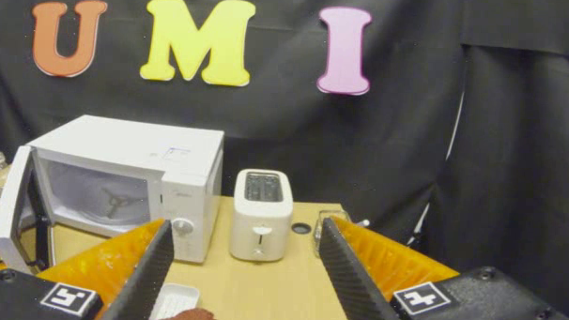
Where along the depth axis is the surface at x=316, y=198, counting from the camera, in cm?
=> Approximately 112.3 cm
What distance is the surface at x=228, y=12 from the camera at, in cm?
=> Approximately 85.8 cm
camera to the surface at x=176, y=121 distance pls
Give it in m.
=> Approximately 0.969 m
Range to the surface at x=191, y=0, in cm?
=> Approximately 82.3 cm
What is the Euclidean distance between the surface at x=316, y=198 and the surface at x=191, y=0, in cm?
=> Approximately 91.0 cm
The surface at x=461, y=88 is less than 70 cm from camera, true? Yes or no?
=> No
